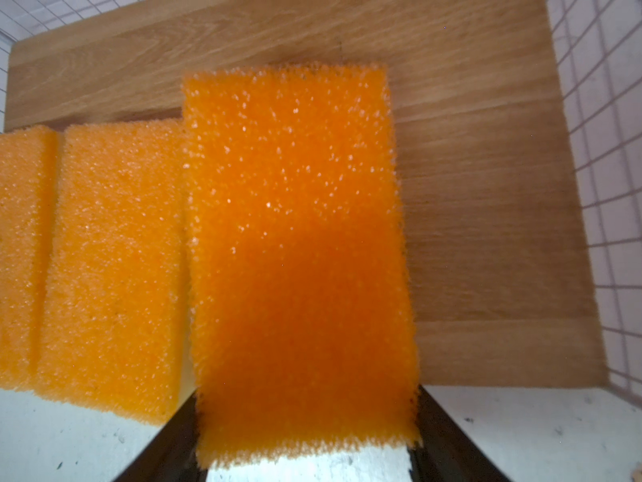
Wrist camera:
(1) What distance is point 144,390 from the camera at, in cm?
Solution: ~10.2 centimeters
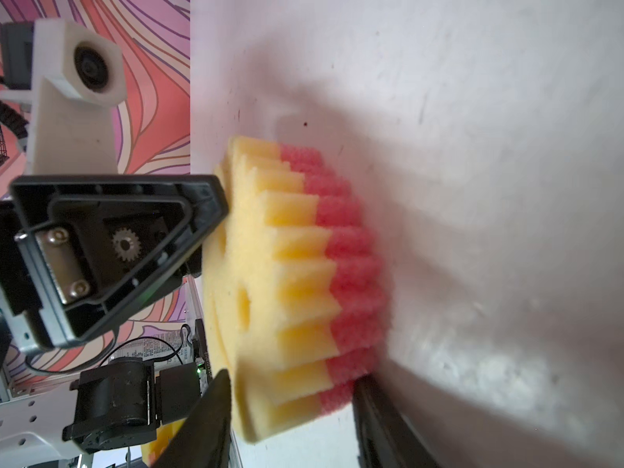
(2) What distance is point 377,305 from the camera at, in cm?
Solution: ~8.4 centimeters
